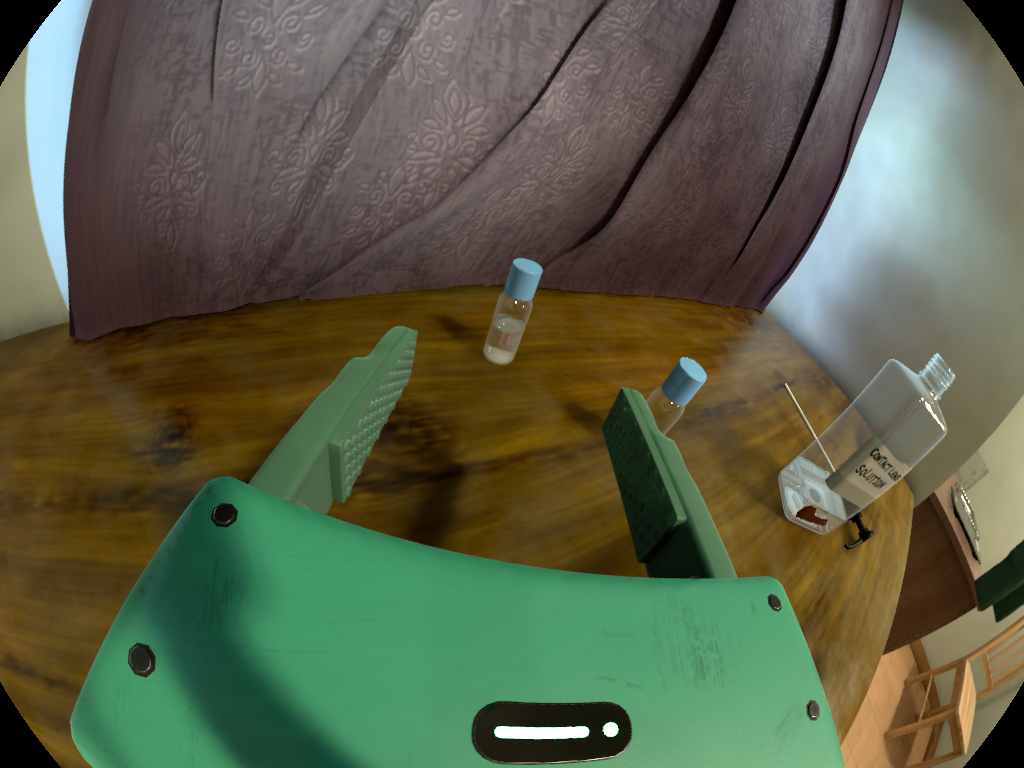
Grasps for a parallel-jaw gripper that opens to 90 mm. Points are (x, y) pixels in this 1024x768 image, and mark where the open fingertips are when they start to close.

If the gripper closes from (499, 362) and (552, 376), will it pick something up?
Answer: No

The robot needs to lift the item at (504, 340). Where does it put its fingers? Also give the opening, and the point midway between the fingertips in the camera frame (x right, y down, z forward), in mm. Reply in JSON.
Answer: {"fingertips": [[474, 339], [527, 357]], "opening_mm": 48, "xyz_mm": [-10, -31, 305]}

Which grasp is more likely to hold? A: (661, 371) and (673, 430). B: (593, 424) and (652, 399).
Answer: A

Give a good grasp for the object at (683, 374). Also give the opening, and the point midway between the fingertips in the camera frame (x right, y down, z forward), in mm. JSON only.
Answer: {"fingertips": [[645, 380], [693, 419]], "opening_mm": 44, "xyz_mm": [111, 11, 235]}

